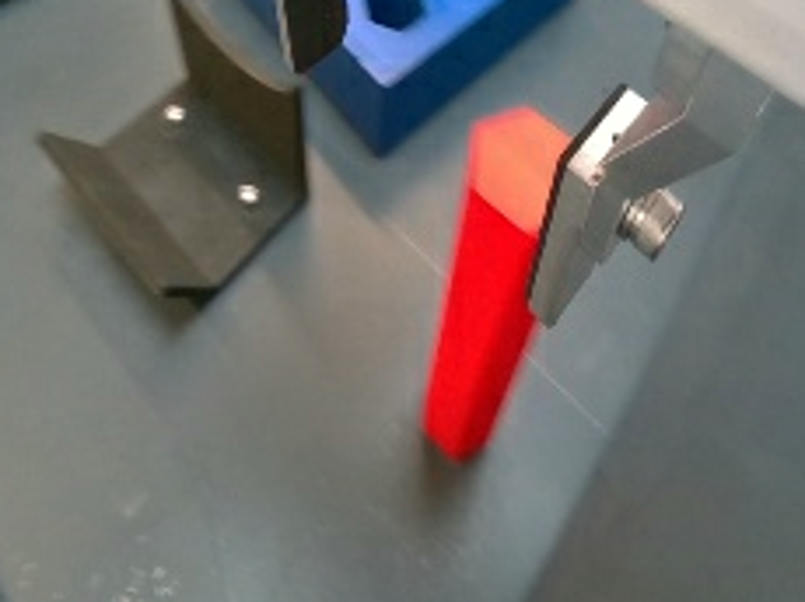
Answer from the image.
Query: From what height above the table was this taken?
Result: 11.0 inches.
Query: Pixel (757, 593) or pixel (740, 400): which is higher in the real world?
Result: Pixel (757, 593).
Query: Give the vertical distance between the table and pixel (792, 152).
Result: 1.0 inches.
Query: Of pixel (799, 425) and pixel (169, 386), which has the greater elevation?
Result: Pixel (799, 425).
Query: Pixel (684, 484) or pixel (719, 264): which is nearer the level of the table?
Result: Pixel (719, 264).
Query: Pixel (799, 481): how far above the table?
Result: 2.9 inches.
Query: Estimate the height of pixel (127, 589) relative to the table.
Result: 0.0 inches.
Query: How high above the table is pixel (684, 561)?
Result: 2.1 inches.
